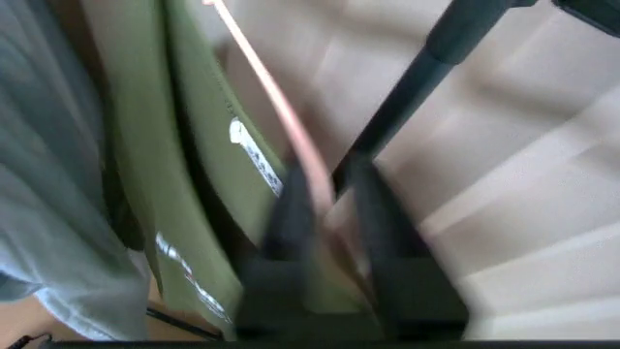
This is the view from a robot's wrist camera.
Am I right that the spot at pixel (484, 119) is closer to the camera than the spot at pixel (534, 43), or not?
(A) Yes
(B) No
B

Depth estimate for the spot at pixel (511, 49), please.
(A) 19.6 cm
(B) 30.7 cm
B

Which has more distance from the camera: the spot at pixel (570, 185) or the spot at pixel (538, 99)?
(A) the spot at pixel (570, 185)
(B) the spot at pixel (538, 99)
A

